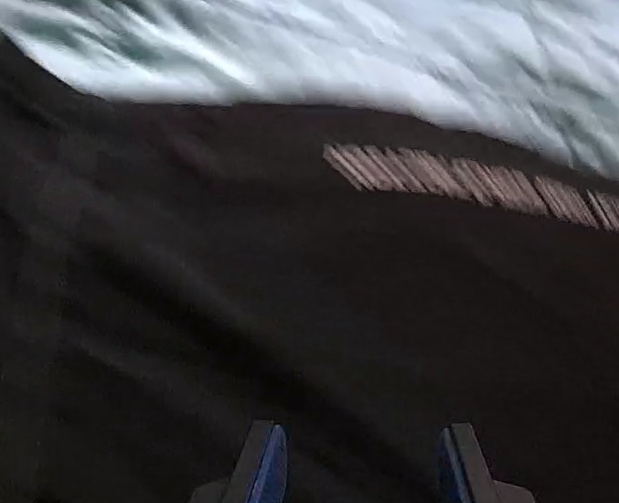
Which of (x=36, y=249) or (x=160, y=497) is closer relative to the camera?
(x=160, y=497)

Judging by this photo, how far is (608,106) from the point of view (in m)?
0.45

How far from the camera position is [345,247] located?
21.8 cm

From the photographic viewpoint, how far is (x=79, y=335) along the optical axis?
6.78 inches

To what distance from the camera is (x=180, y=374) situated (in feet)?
0.57

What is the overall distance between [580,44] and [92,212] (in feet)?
1.58

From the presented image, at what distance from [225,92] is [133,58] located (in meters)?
0.06

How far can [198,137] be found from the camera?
0.23 meters

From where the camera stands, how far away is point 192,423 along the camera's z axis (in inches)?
6.54

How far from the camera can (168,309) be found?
18.3cm

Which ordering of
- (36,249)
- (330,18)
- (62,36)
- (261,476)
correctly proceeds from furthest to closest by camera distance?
(330,18)
(62,36)
(36,249)
(261,476)

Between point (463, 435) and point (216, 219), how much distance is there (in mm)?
137

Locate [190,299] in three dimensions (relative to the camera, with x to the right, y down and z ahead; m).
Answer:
(-0.040, 0.016, 0.185)

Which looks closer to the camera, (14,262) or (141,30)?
(14,262)

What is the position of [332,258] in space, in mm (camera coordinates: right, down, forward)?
(9, 3, 214)

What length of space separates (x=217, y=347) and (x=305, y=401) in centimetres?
3.4

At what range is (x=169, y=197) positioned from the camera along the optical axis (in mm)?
213
